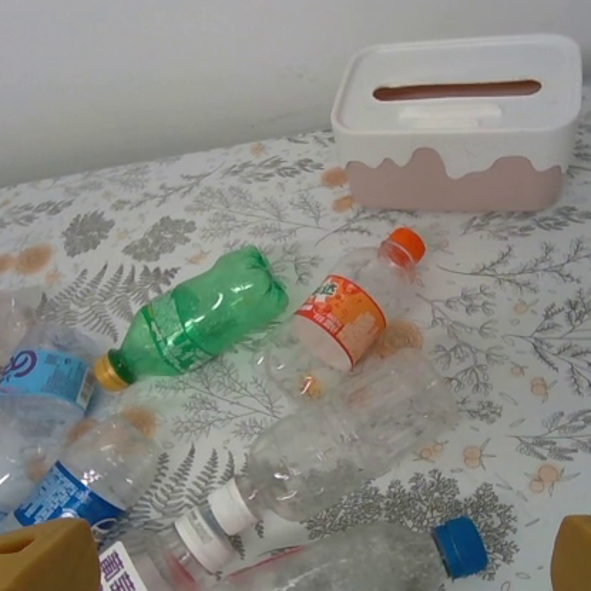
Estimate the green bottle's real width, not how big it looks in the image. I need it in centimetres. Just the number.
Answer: 5.8
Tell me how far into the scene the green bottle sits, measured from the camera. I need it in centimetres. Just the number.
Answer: 41.5
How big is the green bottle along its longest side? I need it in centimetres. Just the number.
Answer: 15.8
